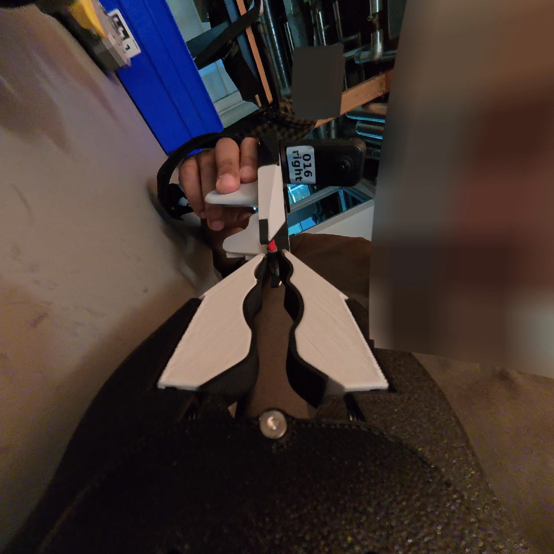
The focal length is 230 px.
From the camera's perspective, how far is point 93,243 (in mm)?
135

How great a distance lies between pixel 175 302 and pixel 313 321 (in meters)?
0.15

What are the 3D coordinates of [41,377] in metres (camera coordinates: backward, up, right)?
(-0.081, -0.035, -0.083)

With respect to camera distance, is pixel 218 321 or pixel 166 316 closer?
pixel 218 321

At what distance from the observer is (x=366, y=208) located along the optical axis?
3162 millimetres

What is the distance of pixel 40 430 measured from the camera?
75mm

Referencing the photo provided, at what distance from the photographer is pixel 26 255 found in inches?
3.78

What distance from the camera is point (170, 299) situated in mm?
189

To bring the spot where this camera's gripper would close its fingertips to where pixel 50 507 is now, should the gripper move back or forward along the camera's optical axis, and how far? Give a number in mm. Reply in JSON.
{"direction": "back", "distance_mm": 109}

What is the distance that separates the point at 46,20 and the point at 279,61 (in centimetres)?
596.0

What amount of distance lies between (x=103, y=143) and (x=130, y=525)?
0.26 meters

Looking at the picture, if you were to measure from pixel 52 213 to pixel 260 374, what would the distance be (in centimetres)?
19.2

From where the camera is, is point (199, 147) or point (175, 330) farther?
point (199, 147)

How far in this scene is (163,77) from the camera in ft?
1.06

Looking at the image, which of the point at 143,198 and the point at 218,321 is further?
the point at 143,198

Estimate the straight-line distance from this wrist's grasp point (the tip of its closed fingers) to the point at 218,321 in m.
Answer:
0.08

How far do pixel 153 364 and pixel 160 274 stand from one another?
14.0cm

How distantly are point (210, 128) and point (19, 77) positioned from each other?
0.26m

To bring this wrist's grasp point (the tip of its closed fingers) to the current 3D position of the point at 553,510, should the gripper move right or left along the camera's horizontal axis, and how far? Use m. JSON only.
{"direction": "right", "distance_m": 0.183}

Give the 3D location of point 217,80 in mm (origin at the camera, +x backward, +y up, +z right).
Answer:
(-4920, 4168, -1255)

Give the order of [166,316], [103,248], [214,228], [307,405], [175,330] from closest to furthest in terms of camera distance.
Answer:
[175,330]
[103,248]
[166,316]
[307,405]
[214,228]

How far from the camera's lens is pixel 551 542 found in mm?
148

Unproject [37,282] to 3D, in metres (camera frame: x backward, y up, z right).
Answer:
(-0.095, -0.002, -0.098)

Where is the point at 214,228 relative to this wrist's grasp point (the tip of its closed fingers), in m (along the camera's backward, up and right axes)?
(-0.087, 0.035, -0.064)

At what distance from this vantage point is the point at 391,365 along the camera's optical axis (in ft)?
0.23

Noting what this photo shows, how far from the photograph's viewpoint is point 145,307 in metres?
0.15

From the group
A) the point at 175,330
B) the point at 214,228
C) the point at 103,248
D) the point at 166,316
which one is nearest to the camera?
the point at 175,330
